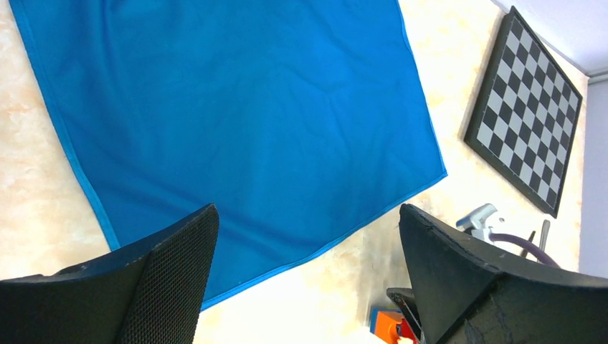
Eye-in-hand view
Operator: what is distance between the spot at 140,231 and the spot at 51,132
[a] 3.1 inches
[b] 7.1 inches
[c] 4.7 inches
[d] 10.6 inches
Robot: c
Operator: The spot at 28,234 and the spot at 443,269: which one is nearer to the camera?
[a] the spot at 443,269
[b] the spot at 28,234
Robot: a
Operator: Is the spot at 284,44 nearer to the camera than the spot at 498,324, or the other way round?
[a] the spot at 498,324
[b] the spot at 284,44
Robot: a
Operator: Could you check if the spot at 51,132 is closer to the camera than 20 inches?
[a] No
[b] Yes
Robot: b
Operator: What depth would a depth sensor at the camera report for the spot at 140,231?
[a] 33.0 inches
[b] 20.0 inches
[c] 12.1 inches
Robot: c
Operator: How far would I have to move to get from the spot at 498,324 to the spot at 443,269 in a straight line?
[a] 4.1 inches
[b] 0.6 inches
[c] 1.1 inches
[d] 2.2 inches
Robot: c
